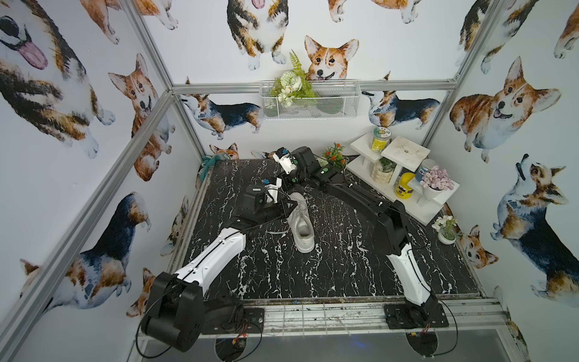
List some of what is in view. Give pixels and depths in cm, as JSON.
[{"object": "white sneaker", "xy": [300, 219], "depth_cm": 89.9}, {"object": "white wire basket", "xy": [344, 101], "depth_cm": 87.0}, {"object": "cream bumpy pot plant", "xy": [381, 173], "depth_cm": 106.9}, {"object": "teal cloth", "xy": [208, 161], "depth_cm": 120.7}, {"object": "blue white can", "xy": [426, 165], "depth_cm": 87.2}, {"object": "pink flowers white pot", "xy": [437, 180], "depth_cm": 80.4}]
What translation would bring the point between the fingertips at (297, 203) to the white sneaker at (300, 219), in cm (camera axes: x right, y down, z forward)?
1.1, 7.4, 7.8
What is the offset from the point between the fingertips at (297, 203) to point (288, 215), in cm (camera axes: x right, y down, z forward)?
-2.7, 2.9, -9.9
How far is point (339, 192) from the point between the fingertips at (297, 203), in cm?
22.5
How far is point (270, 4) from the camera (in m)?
0.749
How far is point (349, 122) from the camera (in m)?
1.117
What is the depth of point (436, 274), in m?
0.852
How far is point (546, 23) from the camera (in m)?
0.693
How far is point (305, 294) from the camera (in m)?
0.807
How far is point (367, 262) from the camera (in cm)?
88.3
